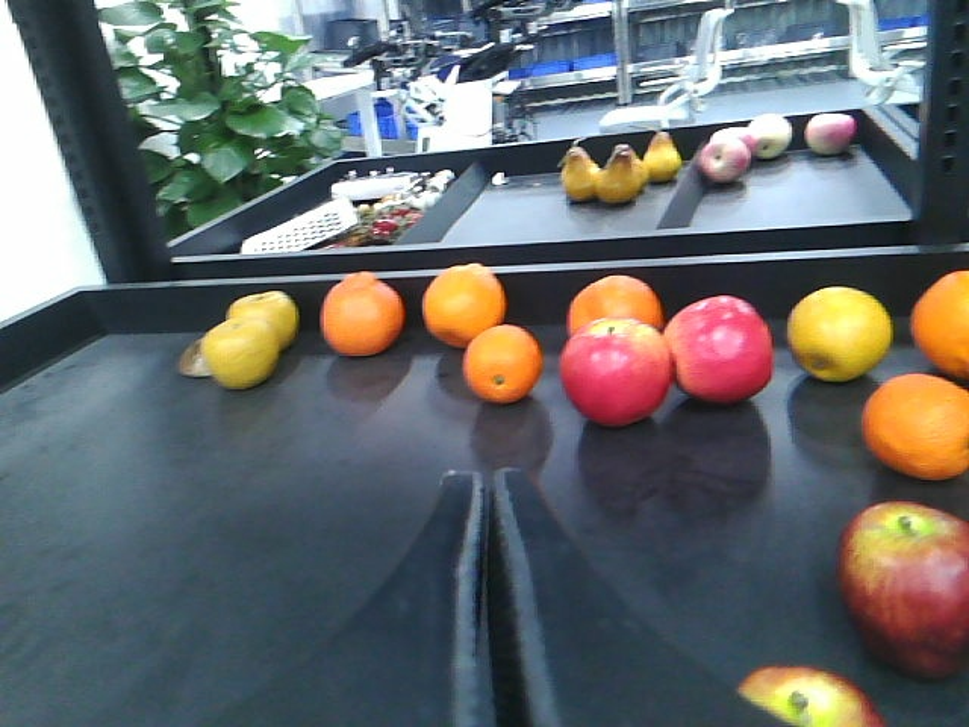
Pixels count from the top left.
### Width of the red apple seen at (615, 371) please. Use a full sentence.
The true width of the red apple seen at (615, 371) is 9.3 cm.

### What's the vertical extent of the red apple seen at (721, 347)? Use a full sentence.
As it sits, the red apple seen at (721, 347) is 9.0 cm tall.

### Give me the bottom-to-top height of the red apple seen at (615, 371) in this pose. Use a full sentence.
The red apple seen at (615, 371) stands 8.3 cm high.

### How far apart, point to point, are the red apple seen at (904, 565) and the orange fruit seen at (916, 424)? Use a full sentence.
Measured in 3D, the distance from the red apple seen at (904, 565) to the orange fruit seen at (916, 424) is 17.5 cm.

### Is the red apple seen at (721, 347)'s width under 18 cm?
yep

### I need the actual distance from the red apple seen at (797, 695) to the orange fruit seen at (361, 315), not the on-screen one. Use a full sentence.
The distance from the red apple seen at (797, 695) to the orange fruit seen at (361, 315) is 62.7 cm.

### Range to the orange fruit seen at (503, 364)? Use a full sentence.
The orange fruit seen at (503, 364) lies at roughly 70.0 cm from the camera.

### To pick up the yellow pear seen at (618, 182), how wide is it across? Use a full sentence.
The yellow pear seen at (618, 182) is roughly 6.8 cm across.

